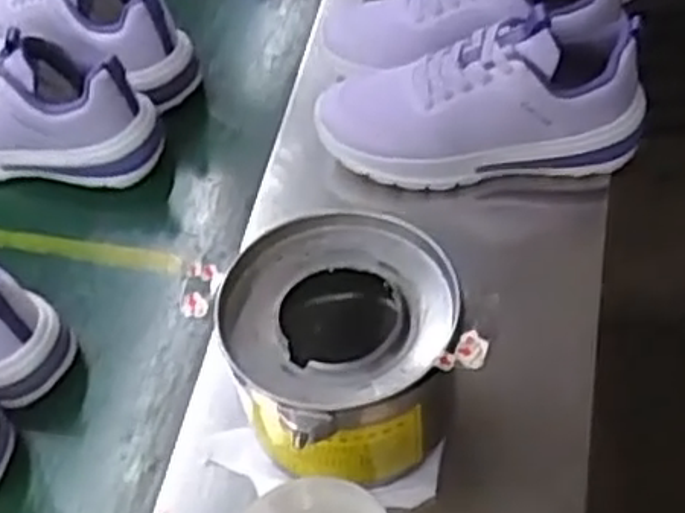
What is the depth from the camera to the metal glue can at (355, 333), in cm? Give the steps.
Edge pixels: (365, 212), (367, 488)
Physical span across the view ≈ 17.3 cm
Apparent span = √((367 − 365)² + (488 − 212)²) = 276 px
Focal length ≈ 950 px
Distance = focal length × physical span / apparent span = 950 × 17.3 / 276 = 59.5 cm
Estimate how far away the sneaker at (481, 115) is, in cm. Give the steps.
Edge pixels: (314, 125), (645, 92)
Physical span across the view ≈ 25.1 cm
Apparent span = √((645 − 314)² + (125 − 92)²) = 333 px
Distance = focal length × physical span / apparent span = 950 × 25.1 / 333 = 71.6 cm
